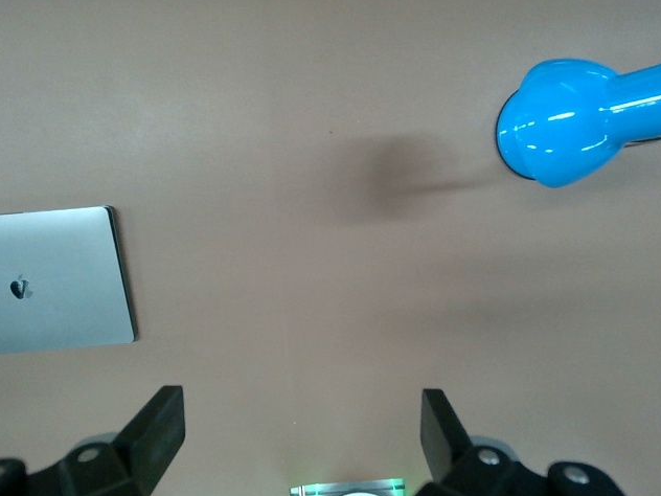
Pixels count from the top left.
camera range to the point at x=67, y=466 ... 10.1 cm
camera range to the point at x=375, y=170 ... 59.7 cm
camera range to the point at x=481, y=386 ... 66.5 cm
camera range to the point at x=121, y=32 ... 55.5 cm
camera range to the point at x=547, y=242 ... 62.4 cm
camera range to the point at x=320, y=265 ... 62.0 cm
